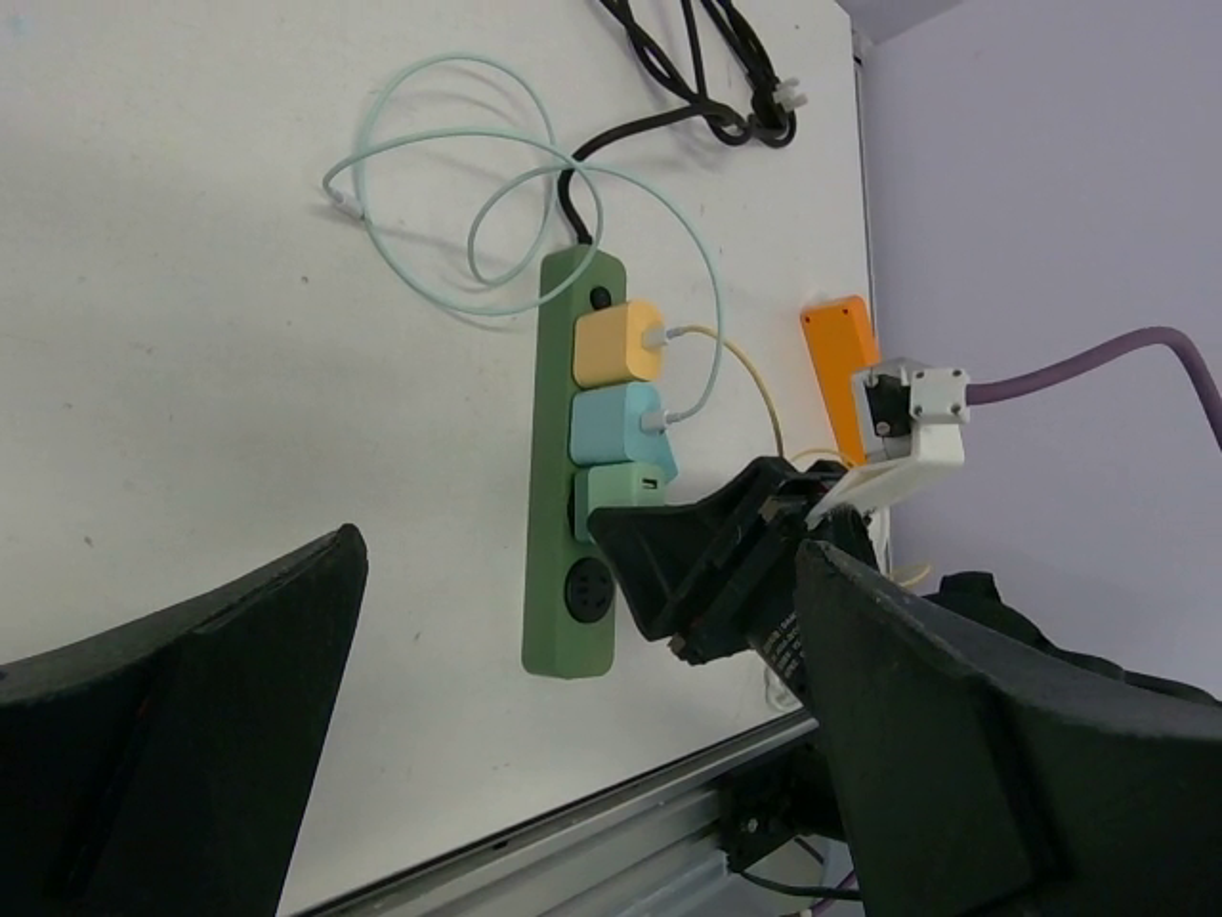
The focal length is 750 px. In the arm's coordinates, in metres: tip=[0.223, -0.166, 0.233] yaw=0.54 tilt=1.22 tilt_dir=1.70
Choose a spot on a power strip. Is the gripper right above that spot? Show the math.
Power strip: pixel (569, 587)
Going straight down, the gripper lands at: (188, 561)
Error right in the image ≈ 0.182 m
Error up in the image ≈ -0.010 m
Image right, in the arm's axes = (cos(yaw), sin(yaw)) = (cos(0.54), sin(0.54)) = (0.858, 0.514)
Image up, in the arm's axes = (-sin(yaw), cos(yaw)) = (-0.514, 0.858)
Move = error right · image right + error up · image up = 0.182 · (0.858, 0.514) + (-0.010) · (-0.514, 0.858) = (0.161, 0.085) m
Goal = tip + move = (0.223, -0.166) + (0.161, 0.085) = (0.384, -0.081) m
Length of the move = √(0.161² + 0.085²) = 0.182 m
Lined up (within 0.02 m)? 0.182 ≥ 0.02, so no
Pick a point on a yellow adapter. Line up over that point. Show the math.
Yellow adapter: pixel (617, 344)
Going straight down, the gripper lands at: (188, 561)
Error right in the image ≈ 0.175 m
Error up in the image ≈ 0.117 m
Image right, in the arm's axes = (cos(yaw), sin(yaw)) = (cos(0.54), sin(0.54)) = (0.858, 0.514)
Image up, in the arm's axes = (-sin(yaw), cos(yaw)) = (-0.514, 0.858)
Move = error right · image right + error up · image up = 0.175 · (0.858, 0.514) + 0.117 · (-0.514, 0.858) = (0.090, 0.190) m
Goal = tip + move = (0.223, -0.166) + (0.090, 0.190) = (0.313, 0.024) m
Length of the move = √(0.090² + 0.190²) = 0.210 m
Lined up before the move (within 0.02 m)? 0.210 ≥ 0.02, so no
